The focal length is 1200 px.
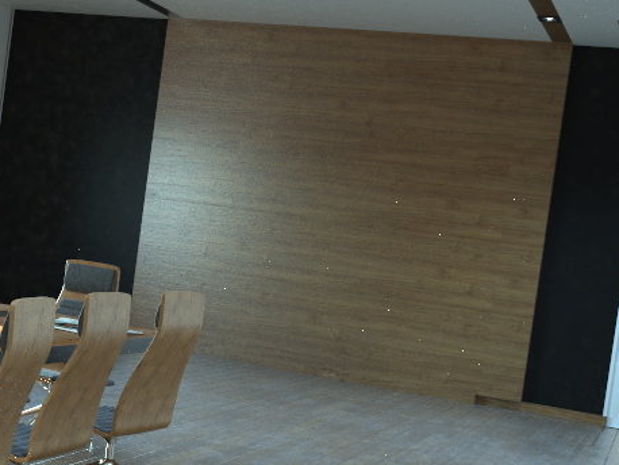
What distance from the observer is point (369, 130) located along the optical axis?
12799 millimetres

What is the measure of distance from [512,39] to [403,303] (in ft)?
9.49

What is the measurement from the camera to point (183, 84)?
13456 mm

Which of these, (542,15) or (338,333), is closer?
(542,15)

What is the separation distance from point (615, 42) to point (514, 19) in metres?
1.20

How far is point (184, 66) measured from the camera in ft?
44.2

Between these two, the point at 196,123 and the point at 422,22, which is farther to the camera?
the point at 196,123

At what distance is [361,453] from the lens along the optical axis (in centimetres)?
850

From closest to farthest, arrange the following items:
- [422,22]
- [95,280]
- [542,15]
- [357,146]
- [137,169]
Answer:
[95,280] < [542,15] < [422,22] < [357,146] < [137,169]

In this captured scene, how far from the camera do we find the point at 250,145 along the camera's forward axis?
13.2 meters

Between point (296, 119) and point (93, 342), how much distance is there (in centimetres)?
827

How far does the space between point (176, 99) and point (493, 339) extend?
4.40m

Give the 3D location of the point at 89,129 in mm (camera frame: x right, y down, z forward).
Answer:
(-2571, -1213, 13900)

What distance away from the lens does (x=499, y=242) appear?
1235 cm

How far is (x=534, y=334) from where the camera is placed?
12.3 m

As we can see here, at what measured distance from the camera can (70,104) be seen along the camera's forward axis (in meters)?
14.0

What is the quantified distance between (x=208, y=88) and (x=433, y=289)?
3358 millimetres

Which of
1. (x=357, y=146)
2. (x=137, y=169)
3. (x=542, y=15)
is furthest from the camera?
(x=137, y=169)

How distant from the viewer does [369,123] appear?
504 inches

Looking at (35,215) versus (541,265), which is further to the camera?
(35,215)

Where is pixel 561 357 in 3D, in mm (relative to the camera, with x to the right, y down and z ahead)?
(2506, 1255, 12222)

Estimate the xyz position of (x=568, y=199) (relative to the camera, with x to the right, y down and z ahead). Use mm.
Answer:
(2568, -325, 12269)

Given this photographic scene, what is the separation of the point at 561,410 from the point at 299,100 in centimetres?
423
